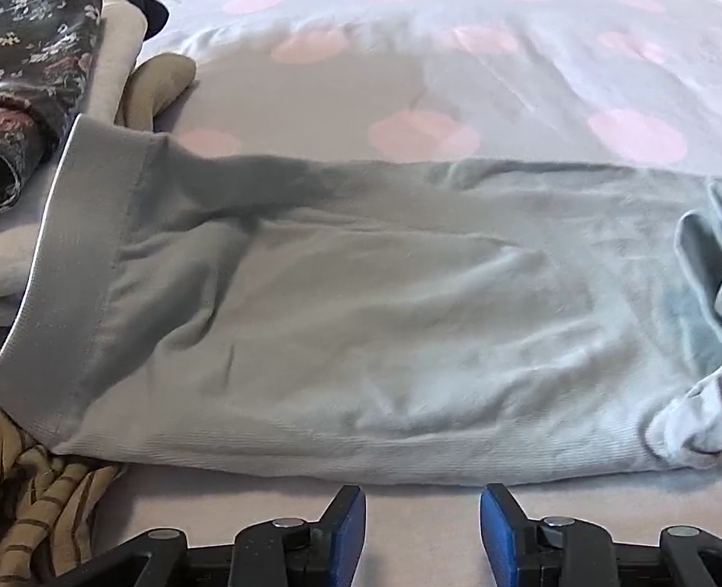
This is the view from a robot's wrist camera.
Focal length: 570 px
point (16, 202) distance from lens: 223 millimetres.
depth to point (225, 388): 212 millimetres.
range offset point (177, 276) behind point (429, 407): 32 millimetres.
nearer the camera, point (439, 454) or point (688, 555): Point (688, 555).
point (715, 453) z distance from camera: 180 millimetres.
